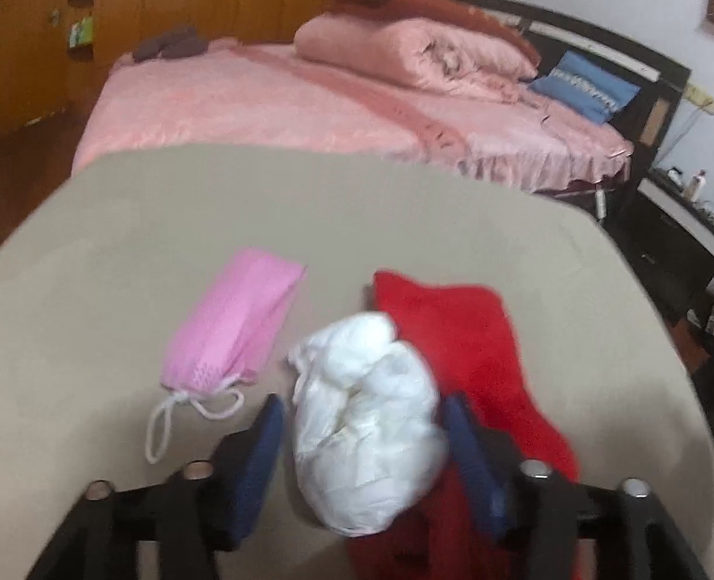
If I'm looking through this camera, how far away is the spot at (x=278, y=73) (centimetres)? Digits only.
87.7

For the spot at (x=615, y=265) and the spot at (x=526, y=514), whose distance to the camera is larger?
spot at (x=615, y=265)

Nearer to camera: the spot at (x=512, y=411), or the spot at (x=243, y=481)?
spot at (x=243, y=481)

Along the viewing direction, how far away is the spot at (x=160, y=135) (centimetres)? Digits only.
46.5

